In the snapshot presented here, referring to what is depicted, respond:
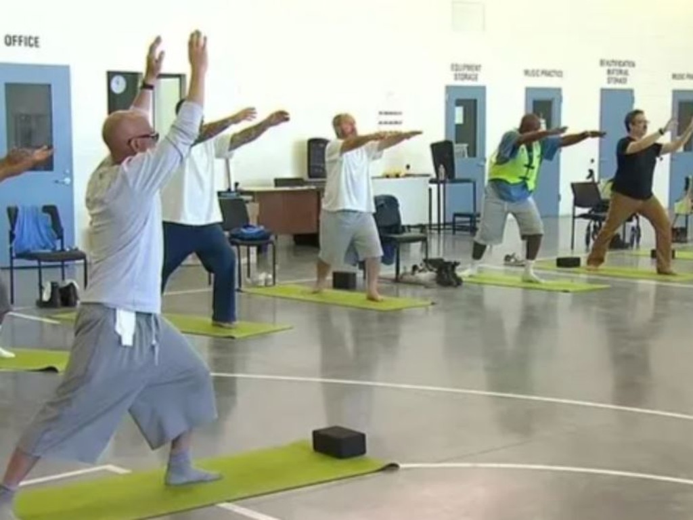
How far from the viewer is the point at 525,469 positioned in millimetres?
5188

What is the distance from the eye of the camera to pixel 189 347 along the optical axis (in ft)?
15.4

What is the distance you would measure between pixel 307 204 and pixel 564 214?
6340 mm

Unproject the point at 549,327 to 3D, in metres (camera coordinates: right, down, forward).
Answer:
(1.53, 0.51, 9.12)

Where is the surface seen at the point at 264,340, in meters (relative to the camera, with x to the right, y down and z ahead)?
(-0.58, 0.57, 8.53)

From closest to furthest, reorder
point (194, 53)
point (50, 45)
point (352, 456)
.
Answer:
point (194, 53) < point (352, 456) < point (50, 45)

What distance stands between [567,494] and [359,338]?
3886 millimetres

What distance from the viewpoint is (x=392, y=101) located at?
1764 centimetres

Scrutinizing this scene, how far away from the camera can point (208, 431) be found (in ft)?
19.2

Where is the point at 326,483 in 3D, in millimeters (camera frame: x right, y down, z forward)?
(-82, 913, 4949)

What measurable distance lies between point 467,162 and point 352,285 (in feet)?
26.5

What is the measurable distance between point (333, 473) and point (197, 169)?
3.68 meters

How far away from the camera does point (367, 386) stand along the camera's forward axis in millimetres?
6961

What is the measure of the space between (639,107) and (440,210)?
5.31 m

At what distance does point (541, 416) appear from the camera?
6172 mm

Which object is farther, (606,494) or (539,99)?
(539,99)

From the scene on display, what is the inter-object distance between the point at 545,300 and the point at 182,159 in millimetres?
6772

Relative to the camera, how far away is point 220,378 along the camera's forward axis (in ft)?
23.6

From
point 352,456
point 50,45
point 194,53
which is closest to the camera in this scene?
point 194,53

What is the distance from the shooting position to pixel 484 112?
62.7ft

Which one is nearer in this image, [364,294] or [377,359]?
[377,359]

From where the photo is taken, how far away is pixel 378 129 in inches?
692

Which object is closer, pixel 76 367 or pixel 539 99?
pixel 76 367
